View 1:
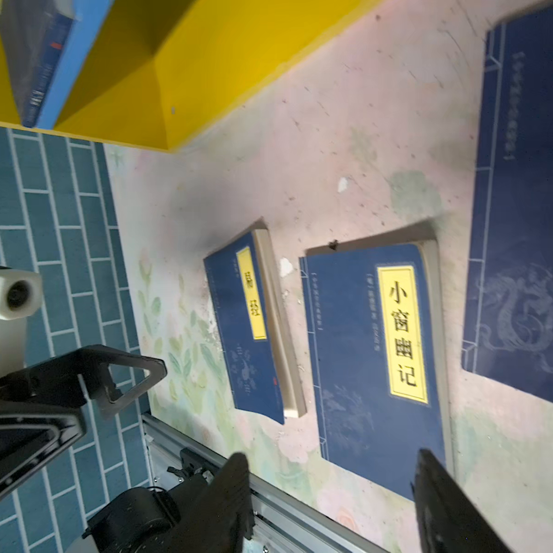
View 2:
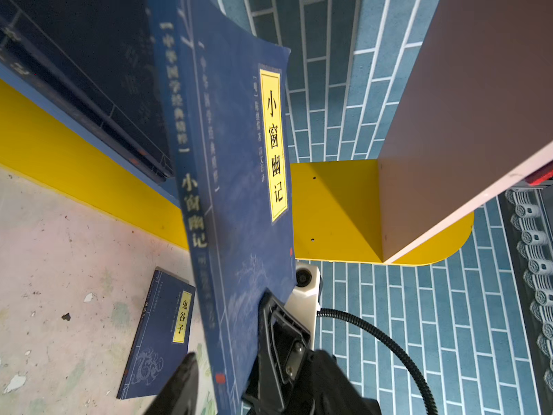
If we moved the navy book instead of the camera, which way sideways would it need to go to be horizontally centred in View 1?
left
